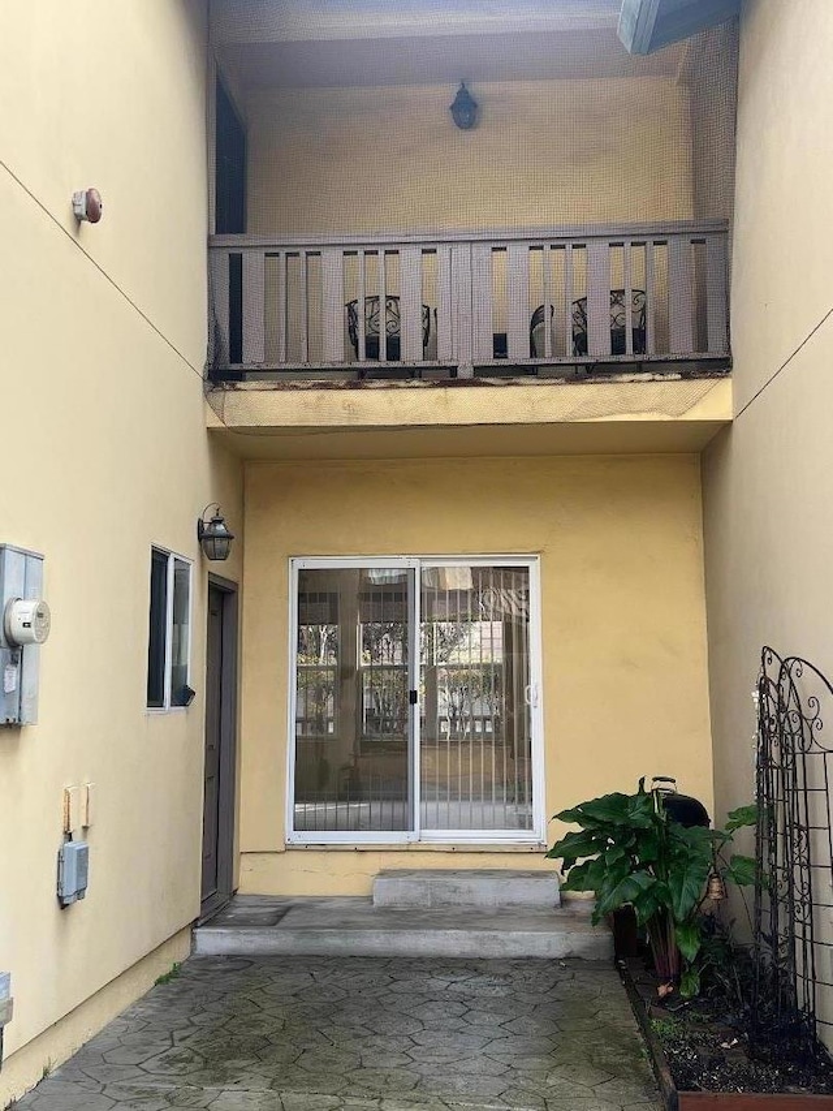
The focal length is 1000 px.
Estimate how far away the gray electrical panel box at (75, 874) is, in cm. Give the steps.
Edge pixels: (73, 839), (70, 905)
True span ≈ 24.7 cm
Span in the image = √((73 - 70)² + (905 - 839)²) = 66 px
Depth = focal length × true span / span in the image = 1000 × 24.7 / 66 = 374.2 cm
